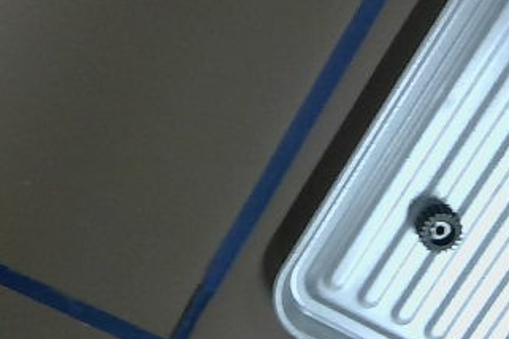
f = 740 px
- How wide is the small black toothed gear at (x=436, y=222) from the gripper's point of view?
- I'd put it at 2.3 cm.
